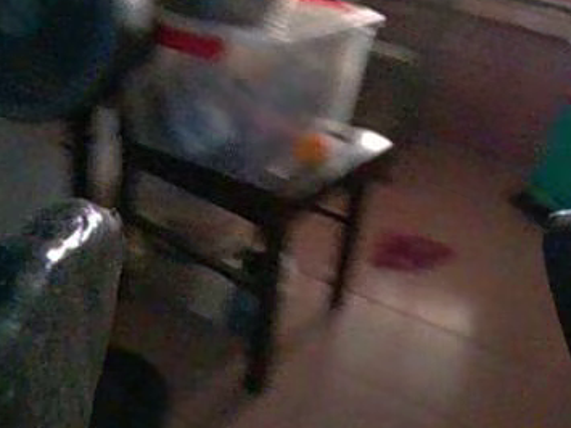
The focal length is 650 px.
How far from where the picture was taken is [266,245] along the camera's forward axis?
105.4 centimetres

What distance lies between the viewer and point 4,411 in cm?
6.3

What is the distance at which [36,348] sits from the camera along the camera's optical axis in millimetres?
70

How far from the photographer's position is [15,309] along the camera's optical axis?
6.8cm

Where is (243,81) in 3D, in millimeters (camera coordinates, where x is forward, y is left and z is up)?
(967, 62, 198)

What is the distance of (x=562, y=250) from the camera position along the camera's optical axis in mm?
93

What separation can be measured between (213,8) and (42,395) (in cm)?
96.6

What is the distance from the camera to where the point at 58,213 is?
0.09 meters

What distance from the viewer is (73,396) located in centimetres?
8.1

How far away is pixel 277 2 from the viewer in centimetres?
102.2

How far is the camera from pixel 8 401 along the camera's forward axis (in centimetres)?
6.4

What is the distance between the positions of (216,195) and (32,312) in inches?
39.28

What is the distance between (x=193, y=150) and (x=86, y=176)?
0.18 metres

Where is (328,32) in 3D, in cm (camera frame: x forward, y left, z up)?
(106.4, -7.1, 29.8)

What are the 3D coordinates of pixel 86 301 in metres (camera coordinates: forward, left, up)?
(0.085, 0.026, -0.011)
